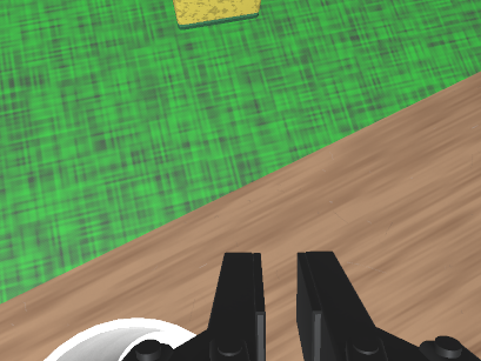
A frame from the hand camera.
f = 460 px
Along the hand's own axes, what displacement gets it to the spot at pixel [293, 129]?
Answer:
Right 2.3 cm, then up 1.6 cm, then forward 18.5 cm
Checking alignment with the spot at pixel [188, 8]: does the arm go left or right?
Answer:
Left
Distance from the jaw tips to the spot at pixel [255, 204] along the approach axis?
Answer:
15.9 cm
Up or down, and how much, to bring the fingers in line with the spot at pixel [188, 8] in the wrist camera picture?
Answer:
Up 9.6 cm
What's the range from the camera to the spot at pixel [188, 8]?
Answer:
30.1 cm
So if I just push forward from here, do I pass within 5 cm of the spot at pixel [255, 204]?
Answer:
Yes
